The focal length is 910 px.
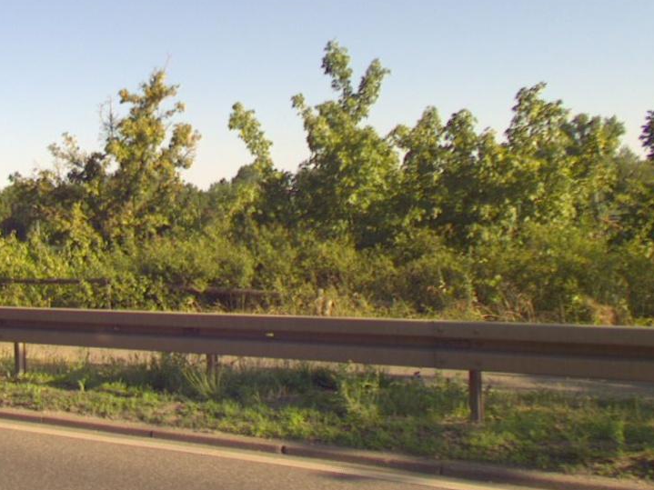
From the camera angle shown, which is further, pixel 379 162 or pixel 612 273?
pixel 379 162

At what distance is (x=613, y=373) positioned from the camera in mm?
5748

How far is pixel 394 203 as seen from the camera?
45.8ft

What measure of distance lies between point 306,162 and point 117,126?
3066mm

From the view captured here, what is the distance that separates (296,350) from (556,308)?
514cm

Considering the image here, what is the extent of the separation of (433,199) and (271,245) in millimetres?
2138

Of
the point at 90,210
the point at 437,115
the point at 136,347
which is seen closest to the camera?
the point at 136,347

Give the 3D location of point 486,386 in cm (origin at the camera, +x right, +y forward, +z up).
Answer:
(114, 731, -103)

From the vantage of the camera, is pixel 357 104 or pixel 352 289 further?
pixel 357 104

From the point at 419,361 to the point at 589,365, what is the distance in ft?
3.16

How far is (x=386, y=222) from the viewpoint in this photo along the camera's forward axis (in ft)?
43.2

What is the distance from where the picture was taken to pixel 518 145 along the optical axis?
11.8m

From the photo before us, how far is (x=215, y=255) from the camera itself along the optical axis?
477 inches

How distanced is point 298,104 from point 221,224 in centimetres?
210

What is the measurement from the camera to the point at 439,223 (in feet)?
40.4

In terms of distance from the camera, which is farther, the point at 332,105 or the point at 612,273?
the point at 332,105

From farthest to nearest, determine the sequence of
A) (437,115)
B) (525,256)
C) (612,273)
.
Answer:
1. (437,115)
2. (612,273)
3. (525,256)

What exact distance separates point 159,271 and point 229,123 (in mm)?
2856

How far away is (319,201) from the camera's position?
14348mm

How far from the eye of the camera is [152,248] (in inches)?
577

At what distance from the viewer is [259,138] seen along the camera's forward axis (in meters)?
13.9

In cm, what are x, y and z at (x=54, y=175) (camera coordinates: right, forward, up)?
(-477, 1551, 119)

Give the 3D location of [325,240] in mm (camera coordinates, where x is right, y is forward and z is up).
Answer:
(-55, 12572, 56)
